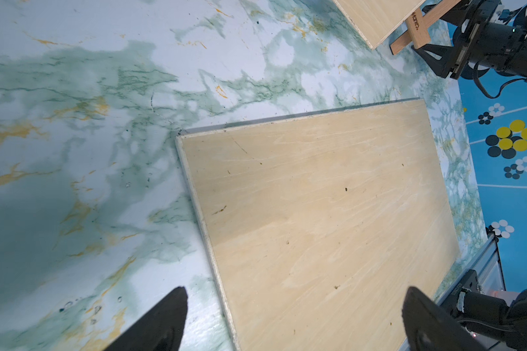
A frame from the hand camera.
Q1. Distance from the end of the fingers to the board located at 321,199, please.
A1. 15.8 cm, roughly.

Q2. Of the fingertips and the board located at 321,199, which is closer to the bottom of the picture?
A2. The fingertips are closer to the bottom edge than the board located at 321,199.

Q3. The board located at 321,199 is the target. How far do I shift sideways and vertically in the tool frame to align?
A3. Go 3.4 cm right and 4.8 cm down.

